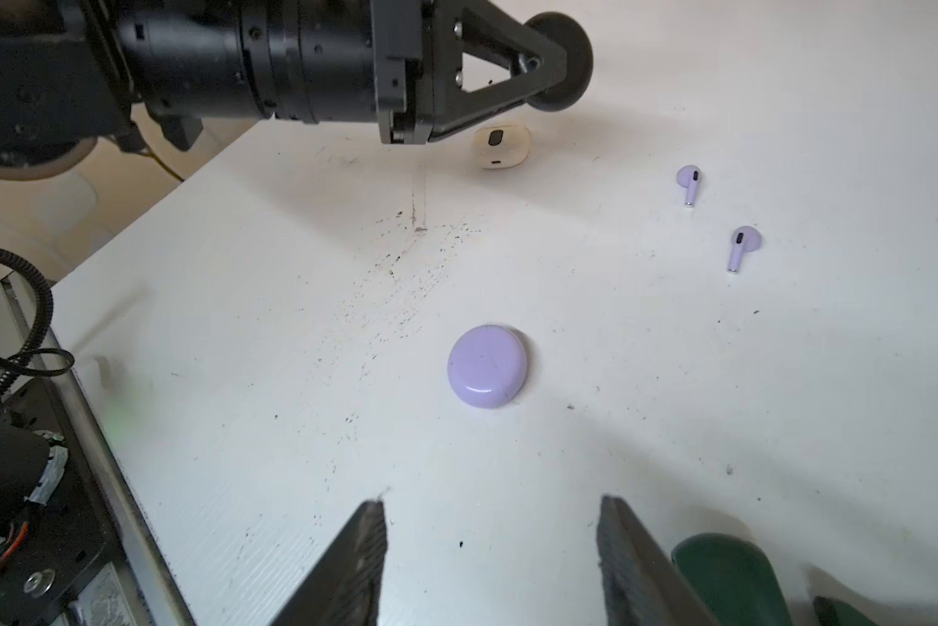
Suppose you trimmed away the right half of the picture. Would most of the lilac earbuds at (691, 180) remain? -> No.
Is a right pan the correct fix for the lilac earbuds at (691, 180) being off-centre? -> Yes.
